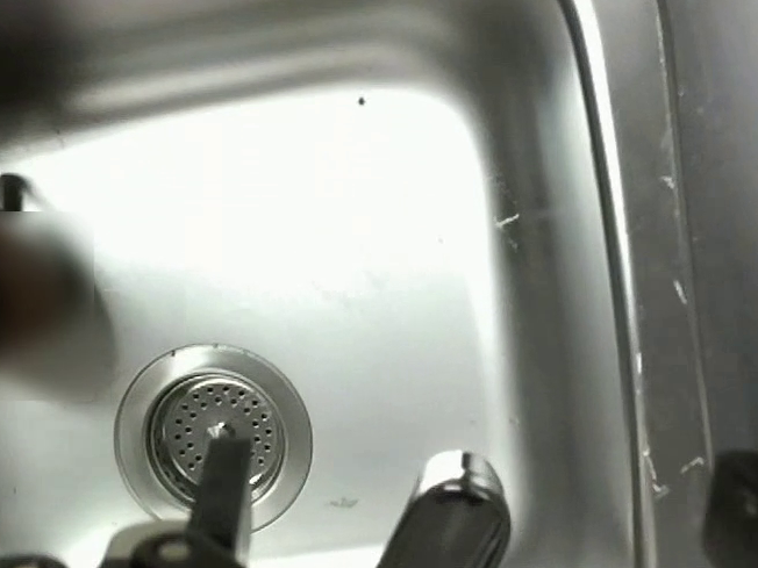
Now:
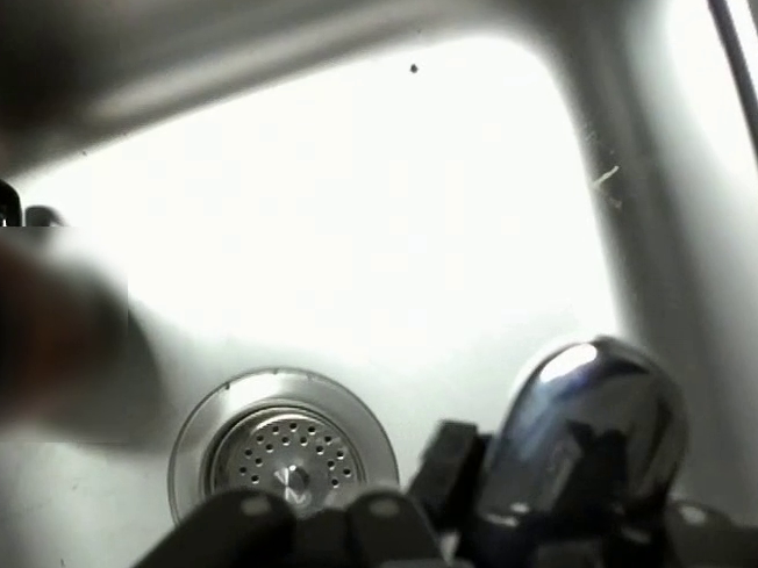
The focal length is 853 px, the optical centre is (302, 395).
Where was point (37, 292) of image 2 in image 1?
[18, 272]
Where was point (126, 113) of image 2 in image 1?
[102, 108]
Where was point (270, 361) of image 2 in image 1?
[212, 337]
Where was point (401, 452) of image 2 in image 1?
[317, 422]
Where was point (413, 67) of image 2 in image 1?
[360, 101]
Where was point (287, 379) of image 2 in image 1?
[225, 352]
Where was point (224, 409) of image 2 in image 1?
[169, 372]
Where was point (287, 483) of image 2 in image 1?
[216, 437]
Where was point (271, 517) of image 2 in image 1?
on the gripper
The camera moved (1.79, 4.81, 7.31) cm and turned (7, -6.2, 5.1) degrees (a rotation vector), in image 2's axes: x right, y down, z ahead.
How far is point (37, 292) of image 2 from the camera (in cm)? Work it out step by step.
Match in image 1: (18, 272)
Lens distortion: small
With the camera's turn undone = (18, 272) rotated by (-7, 6.2, -5.1) degrees = (114, 400)
Shift in y = 400 - 292 = 108 px
Pixels from centre = 400 - 395 = 5 px
Depth = (focal length · move down - pixels from centre · move ahead) / shift = (853 · 4.81 - 5 · 7.31) / 108 = (4102.93 - 36.55) / 108 = 4066.38 / 108 = 37.7 cm
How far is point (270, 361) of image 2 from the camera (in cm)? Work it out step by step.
Match in image 1: (212, 337)
Lens distortion: small
With the camera's turn undone = (212, 337) rotated by (-7, 6.2, -5.1) degrees = (305, 445)
Shift in y = 445 - 361 = 84 px
Pixels from centre = 445 - 395 = 50 px
Depth = (focal length · move down - pixels from centre · move ahead) / shift = (853 · 4.81 - 50 · 7.31) / 84 = (4102.93 - 365.5) / 84 = 3737.43 / 84 = 44.5 cm
